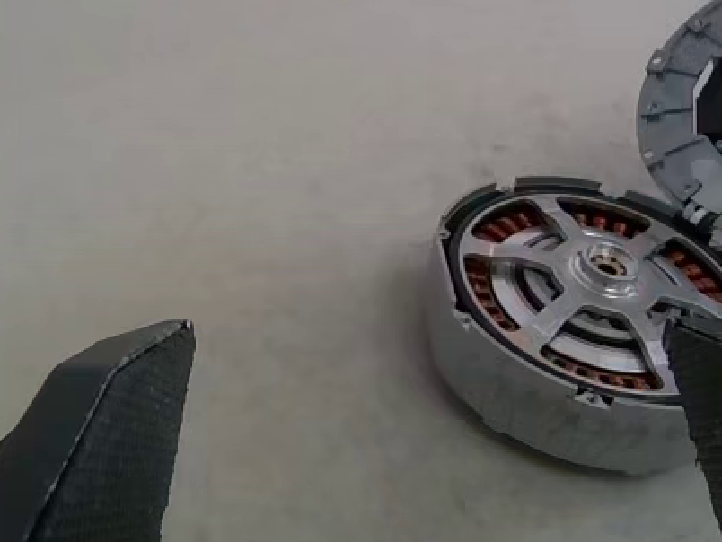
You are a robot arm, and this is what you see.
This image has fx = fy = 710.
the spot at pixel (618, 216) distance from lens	8.5 inches.
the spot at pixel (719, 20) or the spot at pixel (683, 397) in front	The spot at pixel (683, 397).
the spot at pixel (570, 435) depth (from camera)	6.5 inches.
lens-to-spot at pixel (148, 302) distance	7.8 inches.
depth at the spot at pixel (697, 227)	8.4 inches.
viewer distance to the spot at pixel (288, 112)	11.4 inches.
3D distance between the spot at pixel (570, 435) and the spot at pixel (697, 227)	3.4 inches.
